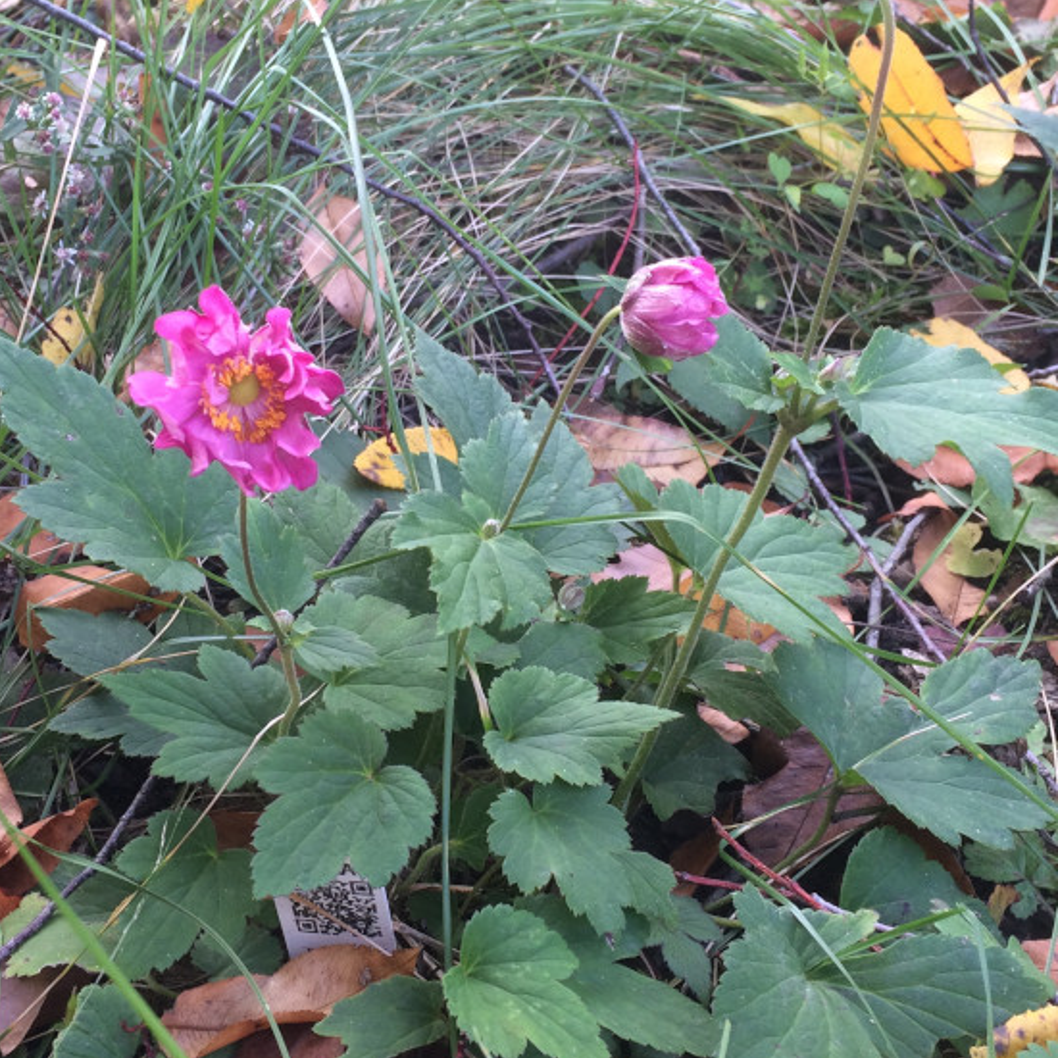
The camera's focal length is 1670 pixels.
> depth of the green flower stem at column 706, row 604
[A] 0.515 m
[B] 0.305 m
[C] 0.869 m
A
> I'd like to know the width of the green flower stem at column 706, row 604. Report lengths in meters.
0.005 m
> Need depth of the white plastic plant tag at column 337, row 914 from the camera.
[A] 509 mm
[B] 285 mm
A
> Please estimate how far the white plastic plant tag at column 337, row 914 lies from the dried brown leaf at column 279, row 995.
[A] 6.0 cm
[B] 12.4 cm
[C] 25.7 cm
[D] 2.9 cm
D
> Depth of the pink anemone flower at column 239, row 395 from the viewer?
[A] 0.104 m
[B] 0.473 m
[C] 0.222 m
B
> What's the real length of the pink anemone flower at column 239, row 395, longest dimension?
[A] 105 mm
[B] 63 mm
B
